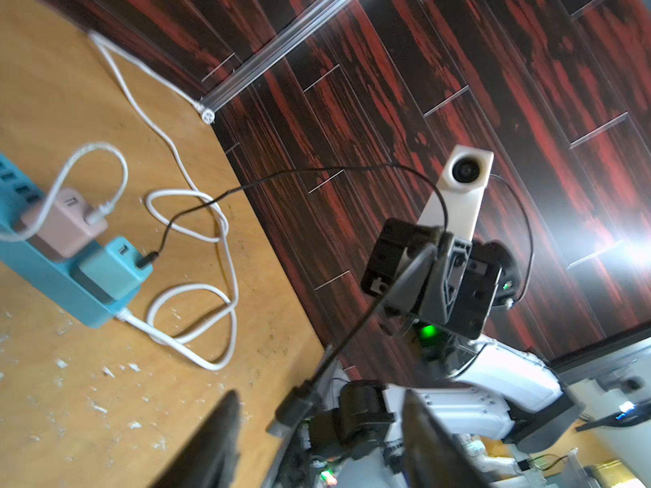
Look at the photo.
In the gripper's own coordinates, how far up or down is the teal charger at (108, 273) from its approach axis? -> 3.4 centimetres down
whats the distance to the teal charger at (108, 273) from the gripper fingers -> ~22.2 centimetres
